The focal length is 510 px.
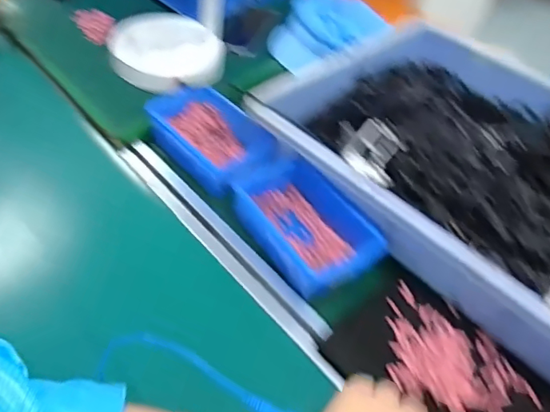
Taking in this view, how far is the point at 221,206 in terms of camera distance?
0.603 m

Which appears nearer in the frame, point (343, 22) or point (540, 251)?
point (540, 251)

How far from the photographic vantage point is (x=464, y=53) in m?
0.774

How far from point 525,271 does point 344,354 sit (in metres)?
0.190

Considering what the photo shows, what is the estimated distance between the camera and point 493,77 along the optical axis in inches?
29.64

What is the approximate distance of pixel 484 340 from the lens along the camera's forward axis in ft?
1.743

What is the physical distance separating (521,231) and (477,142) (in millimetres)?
120

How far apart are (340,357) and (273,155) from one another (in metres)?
0.248

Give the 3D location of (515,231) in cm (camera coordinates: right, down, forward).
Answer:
(22.6, 2.2, 54.6)

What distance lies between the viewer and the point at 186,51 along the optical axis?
0.707m

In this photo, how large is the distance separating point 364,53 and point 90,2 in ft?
1.577

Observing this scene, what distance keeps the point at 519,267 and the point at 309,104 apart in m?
0.303

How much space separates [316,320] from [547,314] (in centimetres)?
19.4

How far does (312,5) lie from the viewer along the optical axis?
0.808 meters

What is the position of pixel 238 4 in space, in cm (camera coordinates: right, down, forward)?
(-6.6, -35.0, 85.3)

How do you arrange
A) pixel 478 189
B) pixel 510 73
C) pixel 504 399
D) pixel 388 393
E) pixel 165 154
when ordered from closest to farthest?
pixel 388 393, pixel 504 399, pixel 478 189, pixel 165 154, pixel 510 73

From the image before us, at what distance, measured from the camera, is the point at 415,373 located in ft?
1.607

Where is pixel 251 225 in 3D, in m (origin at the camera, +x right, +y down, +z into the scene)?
(-0.030, 0.020, 0.567)

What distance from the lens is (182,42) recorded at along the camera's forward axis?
713mm

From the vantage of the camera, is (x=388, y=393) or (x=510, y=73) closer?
(x=388, y=393)

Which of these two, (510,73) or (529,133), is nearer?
(529,133)

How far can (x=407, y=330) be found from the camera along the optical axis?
520 millimetres

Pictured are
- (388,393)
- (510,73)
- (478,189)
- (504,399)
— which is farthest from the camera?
(510,73)
